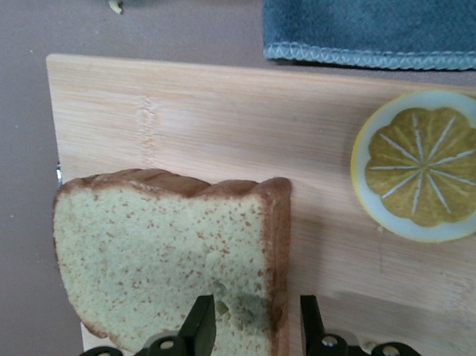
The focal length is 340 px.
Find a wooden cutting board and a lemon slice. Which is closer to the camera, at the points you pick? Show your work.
Wooden cutting board: pixel (209, 123), depth ≈ 16.3 cm
Lemon slice: pixel (433, 164), depth ≈ 12.9 cm
Comparison: 12.9 < 16.3
Answer: lemon slice
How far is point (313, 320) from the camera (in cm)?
13.3
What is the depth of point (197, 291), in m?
0.172
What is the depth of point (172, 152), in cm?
17.6
